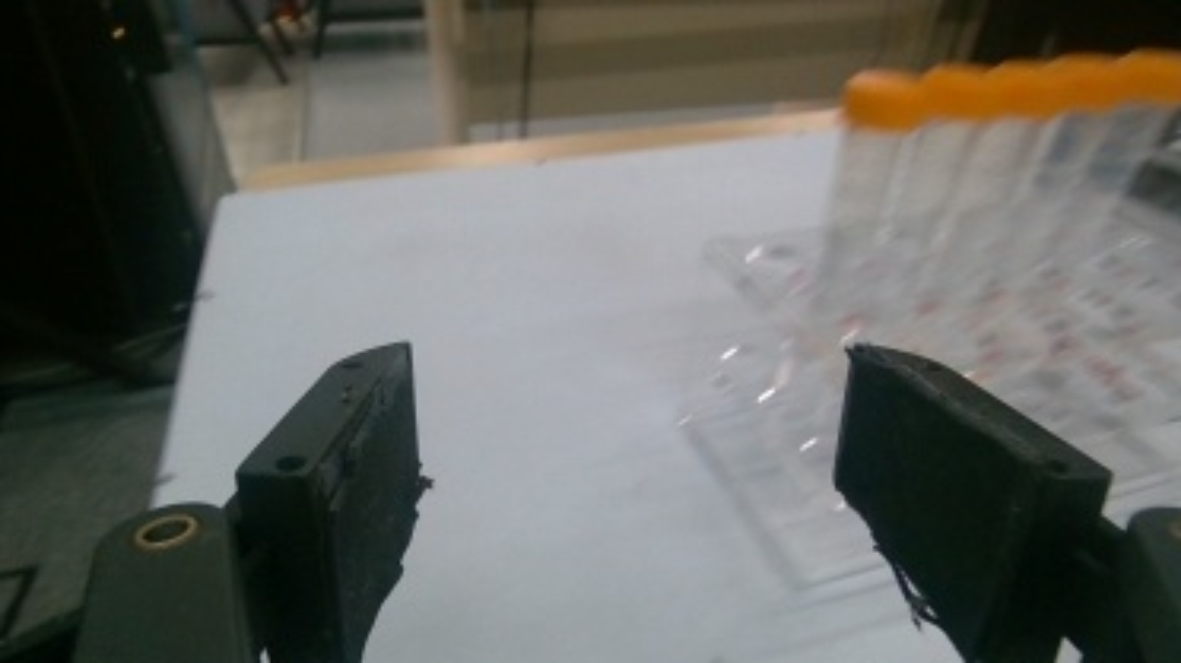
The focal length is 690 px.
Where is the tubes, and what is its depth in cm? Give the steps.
Pixel: (1020, 87)
Endpoints: (1000, 67), (1011, 305)
Size in the image = √((1011 - 1000)² + (305 - 67)²) = 238 px
Actual size ≈ 6.7 cm
Distance = focal length × actual size / size in the image = 690 × 6.7 / 238 = 19.4 cm
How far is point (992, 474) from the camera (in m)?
0.073
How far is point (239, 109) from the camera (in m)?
2.783
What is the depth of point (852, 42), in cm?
165.3
